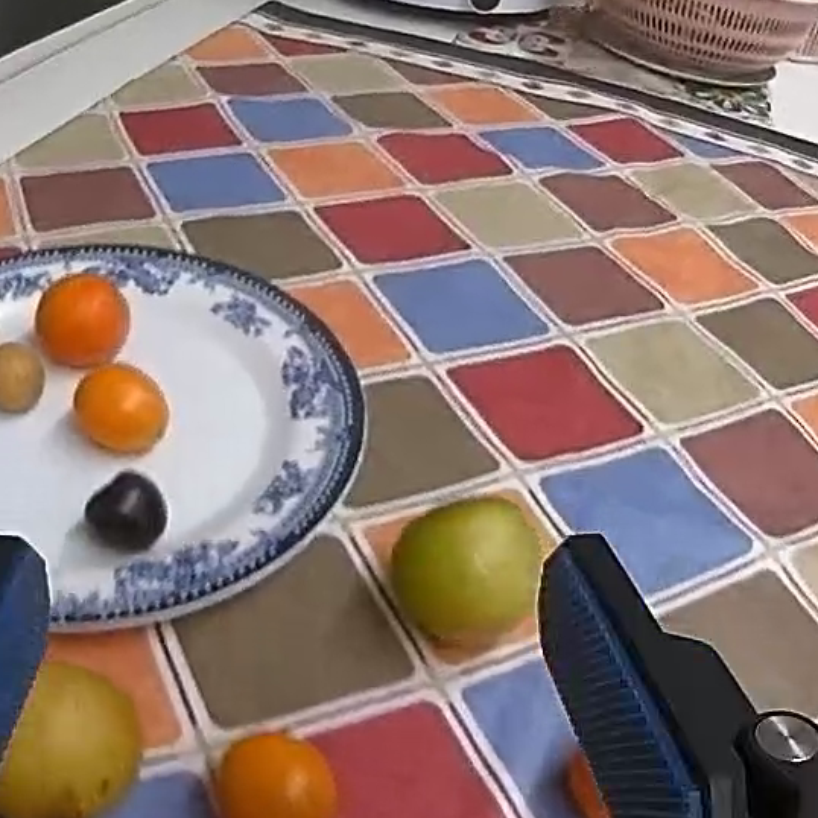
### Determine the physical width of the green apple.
Around 48 mm.

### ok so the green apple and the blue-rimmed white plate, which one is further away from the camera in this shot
The blue-rimmed white plate.

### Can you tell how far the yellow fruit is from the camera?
Around 209 mm.

